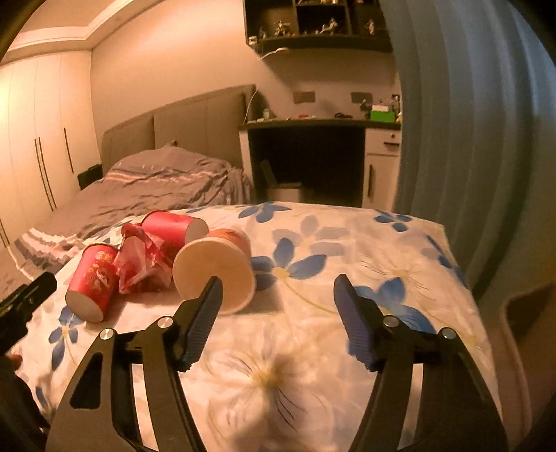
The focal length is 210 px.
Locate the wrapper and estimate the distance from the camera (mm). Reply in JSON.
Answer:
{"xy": [142, 261], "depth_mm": 181}

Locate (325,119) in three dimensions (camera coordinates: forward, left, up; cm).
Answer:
(106.9, -27.1, 60.3)

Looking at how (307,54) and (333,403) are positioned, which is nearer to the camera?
(333,403)

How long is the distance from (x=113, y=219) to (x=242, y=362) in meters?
0.938

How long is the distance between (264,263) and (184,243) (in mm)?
98

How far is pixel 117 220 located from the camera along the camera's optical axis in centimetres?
73.1

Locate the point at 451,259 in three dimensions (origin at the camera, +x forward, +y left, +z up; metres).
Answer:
(0.257, -0.283, -0.052)

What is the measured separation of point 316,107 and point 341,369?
1.749 meters

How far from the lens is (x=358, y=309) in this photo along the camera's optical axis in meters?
0.080

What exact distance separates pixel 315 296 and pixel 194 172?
126.4 cm

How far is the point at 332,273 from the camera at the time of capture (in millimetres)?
218

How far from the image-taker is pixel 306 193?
1.516 metres

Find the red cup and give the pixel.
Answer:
(92, 278)

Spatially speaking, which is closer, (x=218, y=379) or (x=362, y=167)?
(x=218, y=379)

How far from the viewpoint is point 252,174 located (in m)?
1.289

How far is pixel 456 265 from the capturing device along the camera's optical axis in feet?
0.813

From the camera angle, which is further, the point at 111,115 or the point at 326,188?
the point at 111,115

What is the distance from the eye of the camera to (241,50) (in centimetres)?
129.1

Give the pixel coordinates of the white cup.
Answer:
[213, 271]

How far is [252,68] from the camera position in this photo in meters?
1.373
